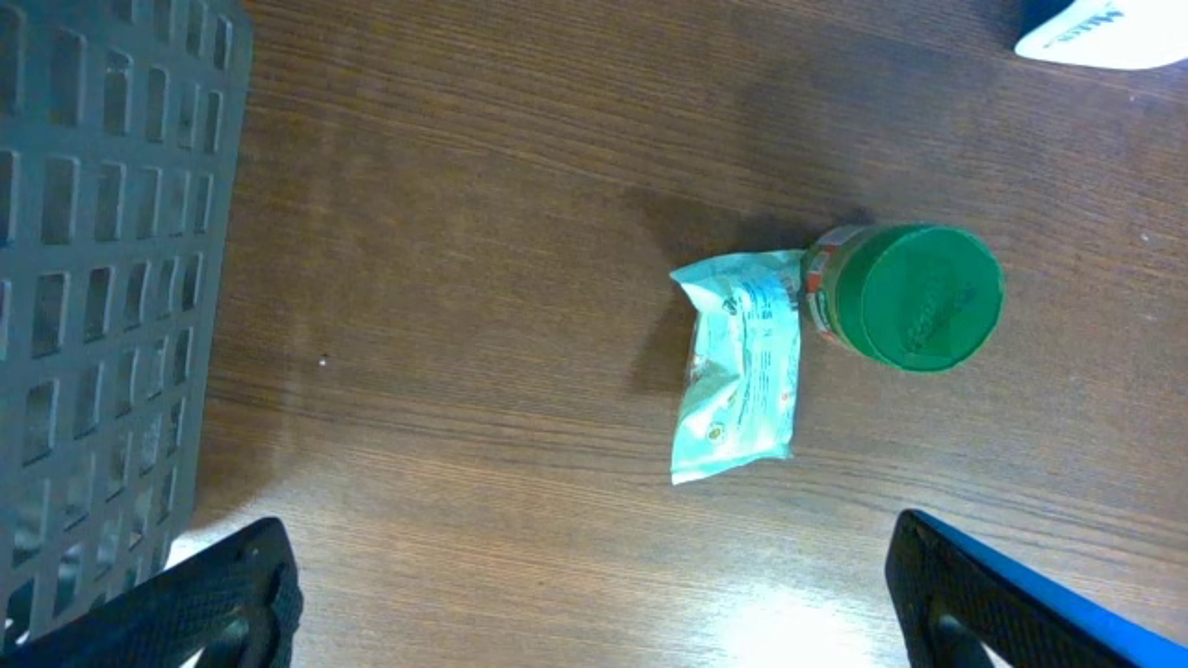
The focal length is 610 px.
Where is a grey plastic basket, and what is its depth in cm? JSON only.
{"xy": [121, 67], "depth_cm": 21.3}
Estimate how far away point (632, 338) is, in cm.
34.8
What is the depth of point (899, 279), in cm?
26.3
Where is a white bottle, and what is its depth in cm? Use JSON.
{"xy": [1107, 34], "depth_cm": 29.4}
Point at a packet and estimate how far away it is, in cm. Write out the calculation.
Pixel: (739, 286)
Opposite edges: (736, 255), (738, 465)
Apparent span = √((738 - 736)² + (465 - 255)²) = 210 px
True span ≈ 11.2 cm
Distance from the camera = focal length · true span / apparent span = 610 · 11.2 / 210 = 32.5 cm
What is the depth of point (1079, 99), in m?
0.336
